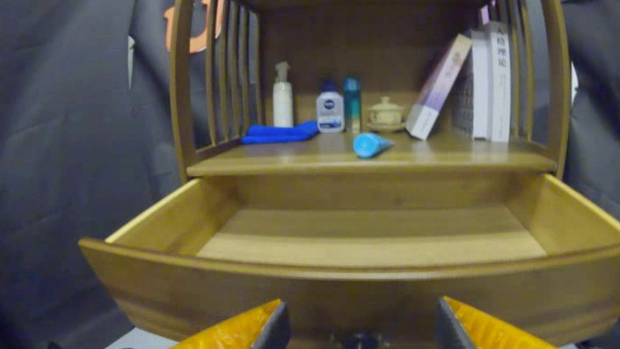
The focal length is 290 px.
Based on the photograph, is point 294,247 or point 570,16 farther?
point 570,16

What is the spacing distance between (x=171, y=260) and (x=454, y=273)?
18.9cm

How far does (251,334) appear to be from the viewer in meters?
0.109

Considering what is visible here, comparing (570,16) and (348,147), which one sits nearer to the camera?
(348,147)

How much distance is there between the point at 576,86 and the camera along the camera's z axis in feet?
2.296

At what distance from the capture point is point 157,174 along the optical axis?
1.143m

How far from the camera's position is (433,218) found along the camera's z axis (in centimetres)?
42.6

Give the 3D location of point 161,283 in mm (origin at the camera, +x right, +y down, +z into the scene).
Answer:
(-125, 95, 198)

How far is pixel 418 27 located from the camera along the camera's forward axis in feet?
1.915

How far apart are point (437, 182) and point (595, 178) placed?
0.743 metres

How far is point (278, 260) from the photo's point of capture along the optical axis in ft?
1.165

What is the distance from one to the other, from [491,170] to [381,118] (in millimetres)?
315

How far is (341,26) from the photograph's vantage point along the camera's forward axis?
62.2cm

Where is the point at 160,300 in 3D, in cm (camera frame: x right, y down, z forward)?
(-13.7, 11.9, 20.8)

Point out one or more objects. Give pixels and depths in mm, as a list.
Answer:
- countertop (470,155): 364 mm
- small beige lidded pot (385,114): 589 mm
- small white-and-blue bottle (331,109): 647 mm
- white spray bottle (281,95): 653 mm
- folded blue cloth (278,132): 580 mm

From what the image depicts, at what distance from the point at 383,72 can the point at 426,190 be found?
358mm

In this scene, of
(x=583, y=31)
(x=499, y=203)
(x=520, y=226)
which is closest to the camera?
(x=520, y=226)

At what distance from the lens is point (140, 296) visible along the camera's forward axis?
0.216 m
